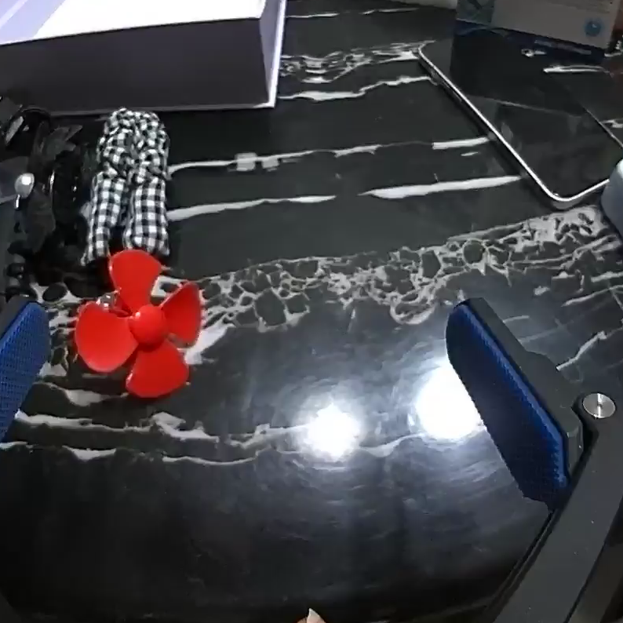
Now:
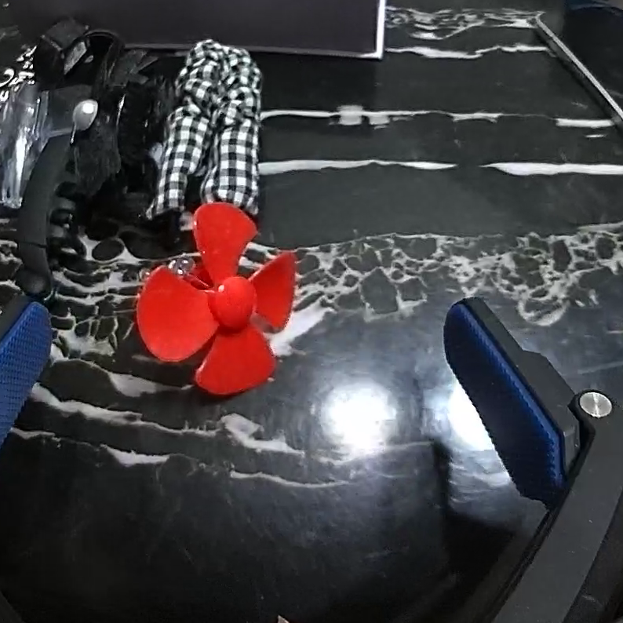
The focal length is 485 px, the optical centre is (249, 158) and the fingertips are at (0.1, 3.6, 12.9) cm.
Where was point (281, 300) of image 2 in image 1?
[189, 321]
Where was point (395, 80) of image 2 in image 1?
[287, 124]
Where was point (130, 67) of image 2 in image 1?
[58, 141]
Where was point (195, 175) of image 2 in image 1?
[117, 226]
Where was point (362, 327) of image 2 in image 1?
[257, 337]
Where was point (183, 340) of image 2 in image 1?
[112, 357]
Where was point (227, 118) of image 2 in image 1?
[138, 177]
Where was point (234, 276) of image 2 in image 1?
[147, 305]
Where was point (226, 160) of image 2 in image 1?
[139, 213]
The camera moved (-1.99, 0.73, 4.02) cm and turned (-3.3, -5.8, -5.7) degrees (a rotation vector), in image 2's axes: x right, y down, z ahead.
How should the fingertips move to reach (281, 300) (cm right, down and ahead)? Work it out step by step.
Match in image 1: (189, 321)
Lens distortion: too large to triangulate
Depth by eye ≈ 13.9 cm
Right of the camera = (x − centre x) × depth ÷ focal length = (281 − 249) × 13.9 ÷ 485 = 0.9 cm
Down from the camera = (y − centre y) × depth ÷ focal length = (300 − 158) × 13.9 ÷ 485 = 4.1 cm
From the fingertips = (right, down, depth) − fingertips = (0.9, 4.1, 13.9) − (0.1, 3.6, 12.9) = (0.8, 0.5, 1.0) cm
Between the fingers? maybe
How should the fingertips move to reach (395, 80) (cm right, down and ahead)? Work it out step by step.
Match in image 1: (287, 124)
Lens distortion: too large to triangulate
Depth by eye ≈ 22.0 cm
Right of the camera ≈ 6.9 cm
Down from the camera ≈ -3.7 cm
From the fingertips = (right, down, depth) − fingertips = (6.9, -3.7, 22.0) − (0.1, 3.6, 12.9) = (6.8, -7.3, 9.1) cm
Between the fingers? no
